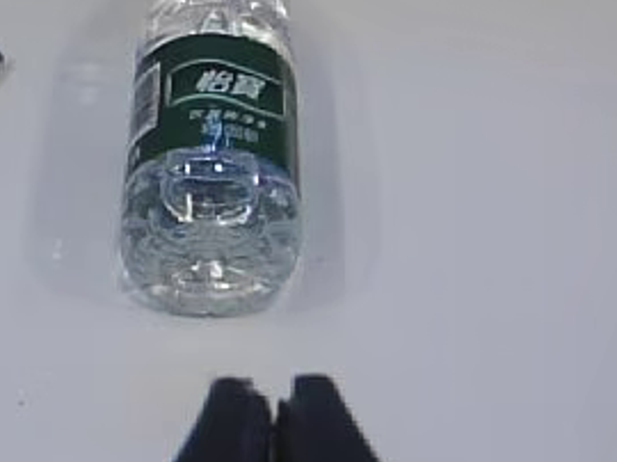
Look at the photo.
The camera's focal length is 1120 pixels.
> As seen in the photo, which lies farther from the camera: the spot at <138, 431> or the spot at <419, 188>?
The spot at <419, 188>.
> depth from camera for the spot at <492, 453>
0.366 m.
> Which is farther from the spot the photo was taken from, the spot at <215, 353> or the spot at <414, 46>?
The spot at <414, 46>.
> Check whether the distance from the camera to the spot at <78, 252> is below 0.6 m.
Yep.
